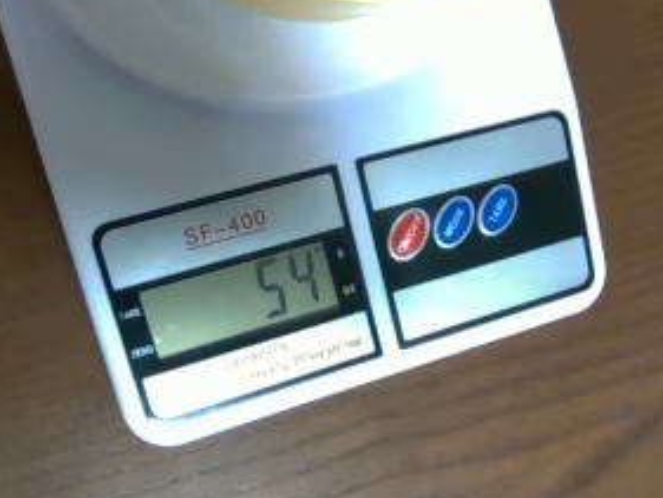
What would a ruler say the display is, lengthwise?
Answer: approx. 50 mm
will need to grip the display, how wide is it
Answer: approx. 18 mm
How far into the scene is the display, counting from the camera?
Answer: approx. 208 mm
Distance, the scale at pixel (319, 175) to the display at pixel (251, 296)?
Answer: approx. 38 mm
